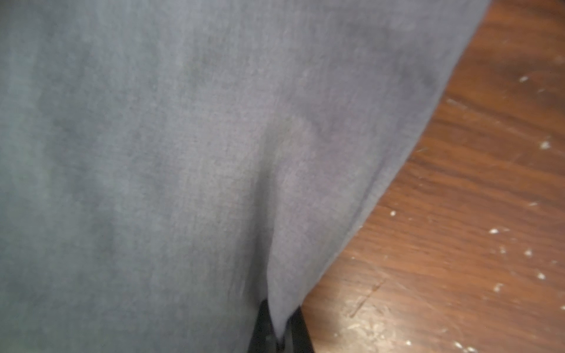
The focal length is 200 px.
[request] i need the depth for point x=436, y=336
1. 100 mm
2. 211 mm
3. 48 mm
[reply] 1
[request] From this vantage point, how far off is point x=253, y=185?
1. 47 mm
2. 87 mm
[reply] 2
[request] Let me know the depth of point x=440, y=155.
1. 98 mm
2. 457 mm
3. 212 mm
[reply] 1
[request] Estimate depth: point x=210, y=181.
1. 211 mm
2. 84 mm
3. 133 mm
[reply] 2
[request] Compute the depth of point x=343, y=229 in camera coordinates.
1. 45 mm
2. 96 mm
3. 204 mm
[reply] 2
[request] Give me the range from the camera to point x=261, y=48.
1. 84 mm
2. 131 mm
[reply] 1
